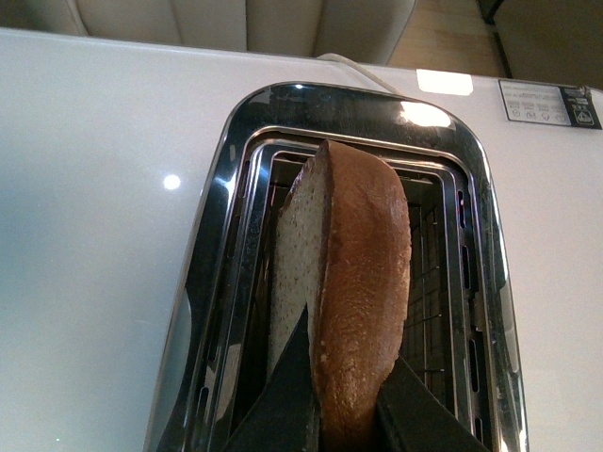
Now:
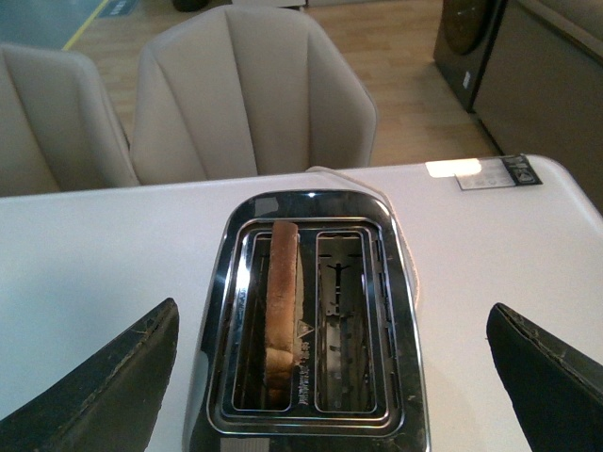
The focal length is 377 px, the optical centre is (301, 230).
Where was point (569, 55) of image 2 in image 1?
out of view
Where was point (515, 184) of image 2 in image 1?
[571, 124]
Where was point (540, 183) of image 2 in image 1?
[599, 127]
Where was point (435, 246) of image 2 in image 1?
hidden
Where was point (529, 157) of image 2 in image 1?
[592, 92]
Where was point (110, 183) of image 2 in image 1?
[43, 24]
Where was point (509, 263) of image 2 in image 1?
[545, 220]
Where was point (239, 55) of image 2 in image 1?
out of view
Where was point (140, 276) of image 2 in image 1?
[84, 167]
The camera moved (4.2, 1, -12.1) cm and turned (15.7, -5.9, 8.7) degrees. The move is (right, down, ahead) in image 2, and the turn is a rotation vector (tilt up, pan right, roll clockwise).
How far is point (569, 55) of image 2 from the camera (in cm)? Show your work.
Match in image 1: out of view, so can't triangulate
Depth ≈ 124.6 cm
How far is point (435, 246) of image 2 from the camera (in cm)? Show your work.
Match in image 1: hidden, so can't triangulate
Depth ≈ 53.9 cm
